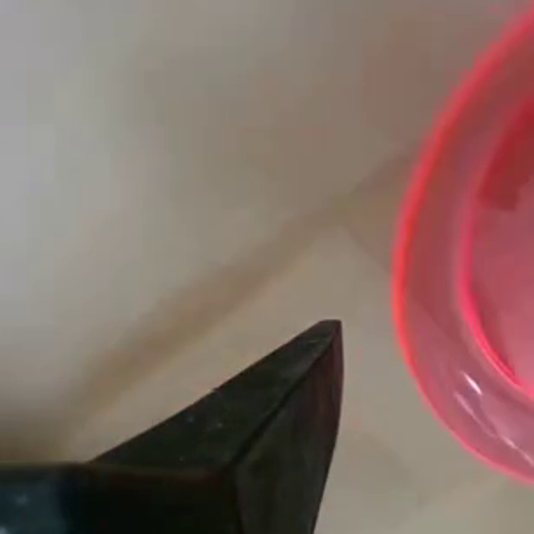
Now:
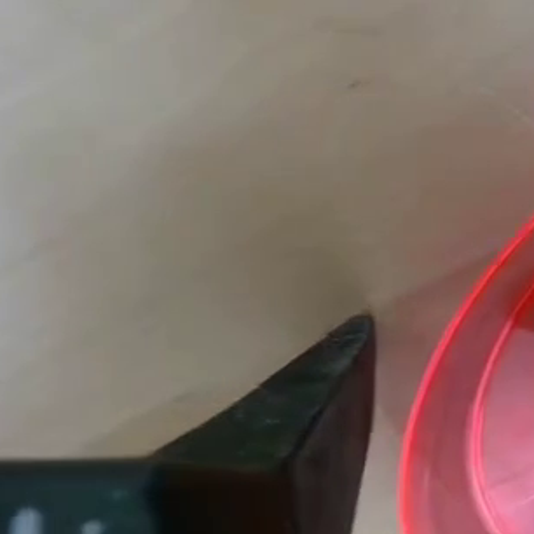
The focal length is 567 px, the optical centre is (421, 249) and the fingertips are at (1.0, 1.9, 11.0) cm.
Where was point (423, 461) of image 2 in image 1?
[416, 302]
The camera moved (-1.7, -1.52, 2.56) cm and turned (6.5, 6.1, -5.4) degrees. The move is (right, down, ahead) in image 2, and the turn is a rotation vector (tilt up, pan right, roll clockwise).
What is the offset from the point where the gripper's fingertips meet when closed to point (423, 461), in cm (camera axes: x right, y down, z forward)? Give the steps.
In image 1: (416, 302)
Lens distortion: small
With the camera's turn undone = (416, 302) rotated by (-6.5, -6.1, 5.4) degrees = (347, 365)
Shift in y = 365 - 461 = -96 px
Pixels from centre = 365 - 249 = 116 px
Depth = (focal length * move down - pixels from centre * move ahead) / shift = (567 * (-1.52) - 116 * 2.56) / (-96) = (-861.84 - 296.96) / (-96) = -1158.8 / (-96) = 12.1 cm
Right of the camera = (x - centre x) * depth / focal length = (423 - 421) * 12.1 / 567 = 0.0 cm
Down from the camera = (y - centre y) * depth / focal length = (461 - 249) * 12.1 / 567 = 4.5 cm
Offset = (right, down, depth) - fingertips = (0.0, 4.5, 12.1) - (1.0, 1.9, 11.0) = (-1.0, 2.6, 1.1) cm
Is that point where the fingertips would close? no
